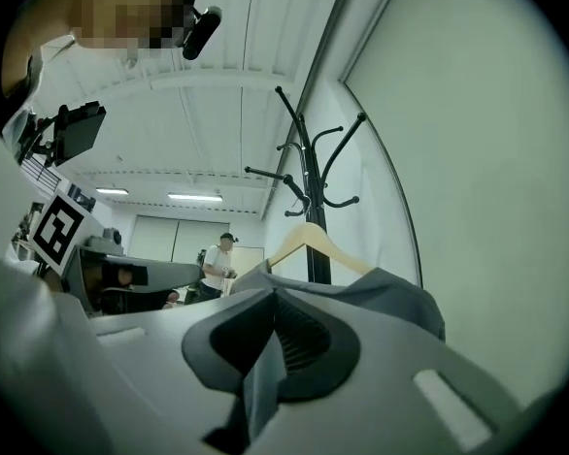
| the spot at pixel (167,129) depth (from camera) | 1.4 meters |
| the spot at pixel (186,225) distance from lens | 4.0 meters |
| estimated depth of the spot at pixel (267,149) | 2.0 meters |
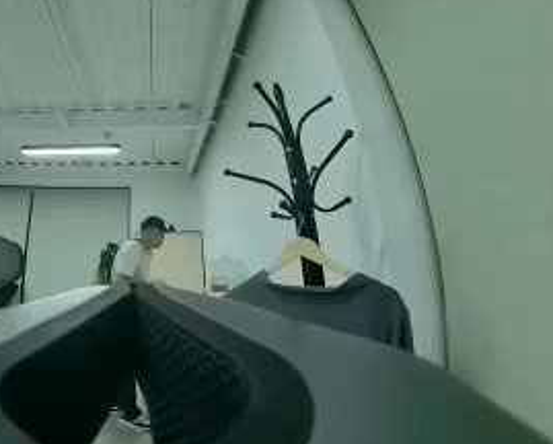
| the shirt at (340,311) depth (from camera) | 0.7 meters |
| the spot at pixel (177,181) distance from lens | 4.5 meters |
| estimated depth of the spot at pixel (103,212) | 4.3 meters |
